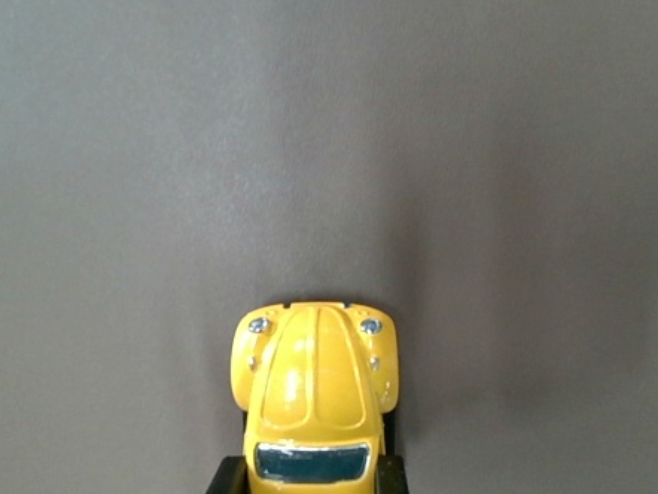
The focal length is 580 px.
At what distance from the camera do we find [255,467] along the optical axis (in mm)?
143

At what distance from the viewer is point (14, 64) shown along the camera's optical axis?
0.17 meters

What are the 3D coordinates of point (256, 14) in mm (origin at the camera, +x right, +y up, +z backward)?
(-21, 67, -168)

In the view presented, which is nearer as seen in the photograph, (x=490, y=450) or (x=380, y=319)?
(x=380, y=319)

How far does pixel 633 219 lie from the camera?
0.17 metres

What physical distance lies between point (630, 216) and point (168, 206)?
5.42 inches

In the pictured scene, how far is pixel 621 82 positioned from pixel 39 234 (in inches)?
7.05

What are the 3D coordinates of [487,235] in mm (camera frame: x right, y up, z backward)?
(47, 3, -171)

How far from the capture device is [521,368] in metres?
0.17

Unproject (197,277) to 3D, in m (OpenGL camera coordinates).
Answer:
(-0.040, -0.010, -0.179)

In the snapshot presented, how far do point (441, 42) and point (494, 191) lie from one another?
4.5cm

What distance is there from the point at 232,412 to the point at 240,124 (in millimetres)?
90

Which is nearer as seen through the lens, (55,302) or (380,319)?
(380,319)

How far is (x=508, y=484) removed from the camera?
18.0 cm

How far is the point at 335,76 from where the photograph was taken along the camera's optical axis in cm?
16.9

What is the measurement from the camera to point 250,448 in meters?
0.14

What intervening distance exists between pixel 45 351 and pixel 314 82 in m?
0.12

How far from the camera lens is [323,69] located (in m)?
0.17

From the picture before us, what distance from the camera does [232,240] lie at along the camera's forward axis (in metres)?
0.18

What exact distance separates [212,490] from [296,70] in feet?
0.38
